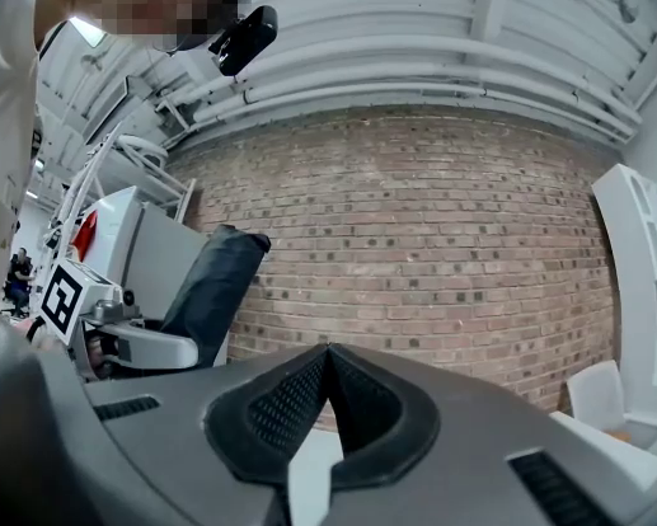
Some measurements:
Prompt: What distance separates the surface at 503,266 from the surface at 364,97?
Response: 1.367 m

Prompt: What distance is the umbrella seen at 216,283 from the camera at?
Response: 0.169 m

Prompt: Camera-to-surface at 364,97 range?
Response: 1.073 m

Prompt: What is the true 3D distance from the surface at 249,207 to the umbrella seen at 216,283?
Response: 0.979 m

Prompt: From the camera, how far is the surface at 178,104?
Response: 0.968 m

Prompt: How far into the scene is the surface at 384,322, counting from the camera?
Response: 0.747 m

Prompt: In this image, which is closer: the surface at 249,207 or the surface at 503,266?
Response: The surface at 503,266

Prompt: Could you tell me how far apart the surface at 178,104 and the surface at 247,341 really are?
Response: 1.755 m

